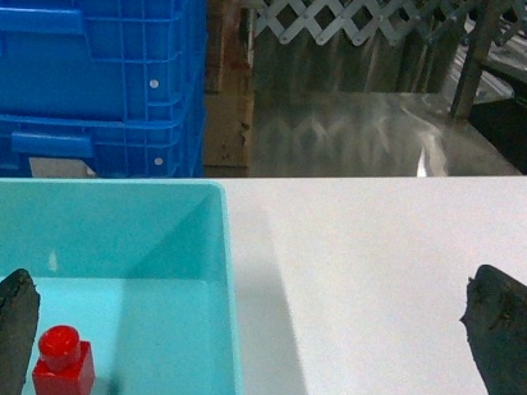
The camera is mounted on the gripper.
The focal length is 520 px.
From the camera's perspective, should a hand pushing the red block at [64, 371] sideways away from the gripper start on its right or left side?
Answer: right
If I add a logo on one half, which half keeps it off the blue box at [127, 260], left or right?
Answer: right
